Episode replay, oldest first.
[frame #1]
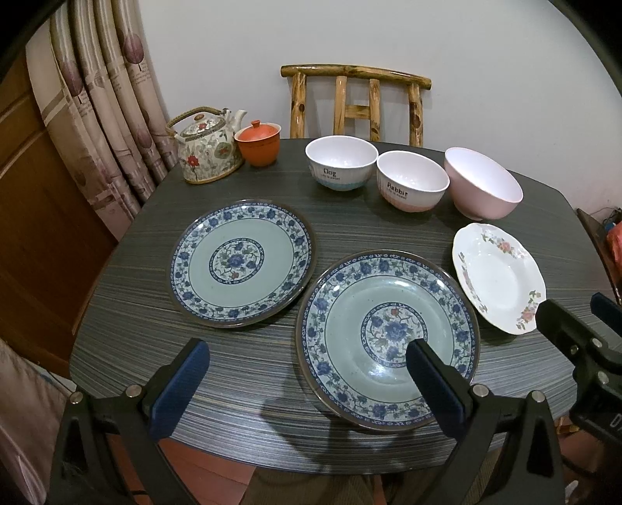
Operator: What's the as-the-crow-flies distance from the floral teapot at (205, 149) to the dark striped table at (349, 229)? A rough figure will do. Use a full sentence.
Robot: The straight-line distance between the floral teapot at (205, 149) and the dark striped table at (349, 229) is 30 cm.
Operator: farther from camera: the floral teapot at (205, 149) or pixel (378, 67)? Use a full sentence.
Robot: Comparing pixel (378, 67) and the floral teapot at (205, 149), the more distant object is pixel (378, 67).
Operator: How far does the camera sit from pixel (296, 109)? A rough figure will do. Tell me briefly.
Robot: The depth at pixel (296, 109) is 54 cm.
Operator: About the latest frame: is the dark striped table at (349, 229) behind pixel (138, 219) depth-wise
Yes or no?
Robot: no
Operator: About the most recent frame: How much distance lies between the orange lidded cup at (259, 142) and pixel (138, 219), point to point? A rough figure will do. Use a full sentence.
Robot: The vector from the orange lidded cup at (259, 142) to pixel (138, 219) has a length of 28 cm.
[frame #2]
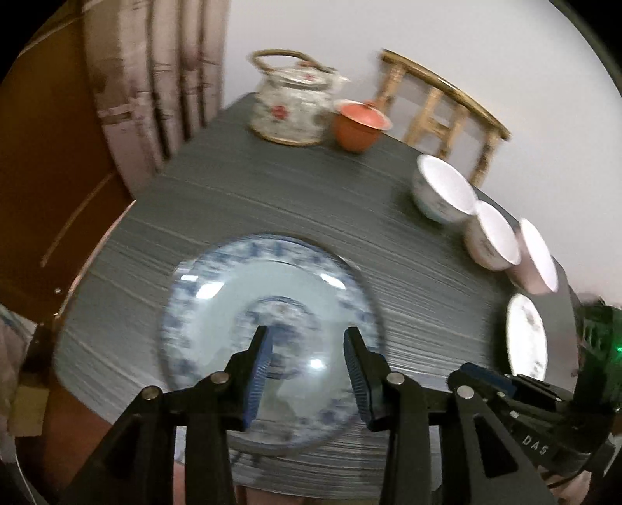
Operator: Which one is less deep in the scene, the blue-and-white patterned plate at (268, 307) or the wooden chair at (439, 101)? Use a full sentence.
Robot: Between the wooden chair at (439, 101) and the blue-and-white patterned plate at (268, 307), the nearer to the camera turns out to be the blue-and-white patterned plate.
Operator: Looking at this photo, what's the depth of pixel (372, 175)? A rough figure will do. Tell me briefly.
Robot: The range from the camera to pixel (372, 175) is 35 cm.
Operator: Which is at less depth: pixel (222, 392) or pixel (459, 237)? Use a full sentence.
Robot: Between pixel (222, 392) and pixel (459, 237), the one closer to the camera is pixel (222, 392).
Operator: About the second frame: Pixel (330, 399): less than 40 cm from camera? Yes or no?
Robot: yes
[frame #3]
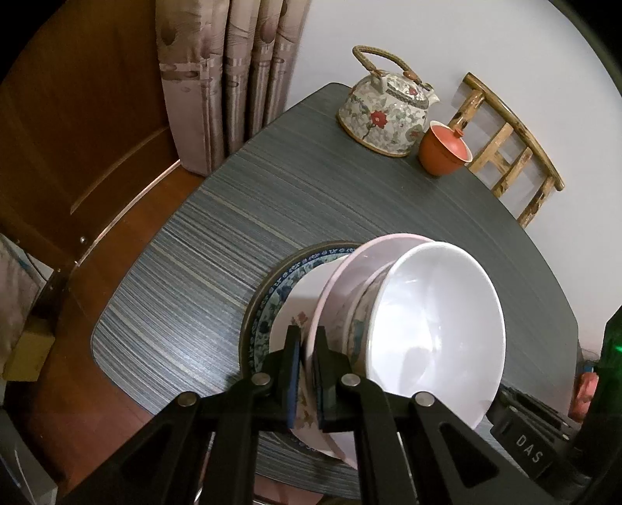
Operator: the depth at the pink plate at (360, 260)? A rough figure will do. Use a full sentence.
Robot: From where the picture was taken, the pink plate at (360, 260) is about 13 cm away.
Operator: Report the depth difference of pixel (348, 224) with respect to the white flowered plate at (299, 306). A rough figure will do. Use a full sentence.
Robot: Seen from the camera, pixel (348, 224) lies further off than the white flowered plate at (299, 306) by about 8 cm.
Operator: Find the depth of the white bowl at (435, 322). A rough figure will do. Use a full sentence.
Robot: The depth at the white bowl at (435, 322) is 15 cm.
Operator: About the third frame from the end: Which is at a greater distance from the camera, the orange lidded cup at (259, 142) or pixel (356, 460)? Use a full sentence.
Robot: Comparing pixel (356, 460) and the orange lidded cup at (259, 142), the more distant object is the orange lidded cup at (259, 142).
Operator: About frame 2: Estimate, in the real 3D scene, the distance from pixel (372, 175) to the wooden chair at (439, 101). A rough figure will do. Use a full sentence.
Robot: The Euclidean distance from pixel (372, 175) to the wooden chair at (439, 101) measures 41 cm.
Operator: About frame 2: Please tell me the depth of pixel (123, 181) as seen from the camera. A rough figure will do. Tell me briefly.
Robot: Pixel (123, 181) is at a depth of 67 cm.
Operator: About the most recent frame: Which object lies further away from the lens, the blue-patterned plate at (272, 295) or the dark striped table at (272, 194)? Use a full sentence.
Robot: Of the blue-patterned plate at (272, 295) and the dark striped table at (272, 194), the more distant from the viewpoint is the dark striped table.
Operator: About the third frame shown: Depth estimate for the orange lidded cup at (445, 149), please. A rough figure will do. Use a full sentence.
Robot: The range from the camera to the orange lidded cup at (445, 149) is 27 cm.
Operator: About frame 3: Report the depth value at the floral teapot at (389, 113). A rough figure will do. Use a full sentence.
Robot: The distance from the camera to the floral teapot at (389, 113) is 26 cm.
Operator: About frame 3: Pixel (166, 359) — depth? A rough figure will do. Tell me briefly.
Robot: Looking through the camera, pixel (166, 359) is about 17 cm away.
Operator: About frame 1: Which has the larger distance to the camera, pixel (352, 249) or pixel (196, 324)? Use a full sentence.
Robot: As for pixel (352, 249) and pixel (196, 324), the farther away is pixel (352, 249).
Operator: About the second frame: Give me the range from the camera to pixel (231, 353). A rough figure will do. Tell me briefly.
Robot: The depth of pixel (231, 353) is 19 cm.
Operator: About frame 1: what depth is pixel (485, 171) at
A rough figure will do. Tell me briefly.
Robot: The distance between the lens and pixel (485, 171) is 32 cm.
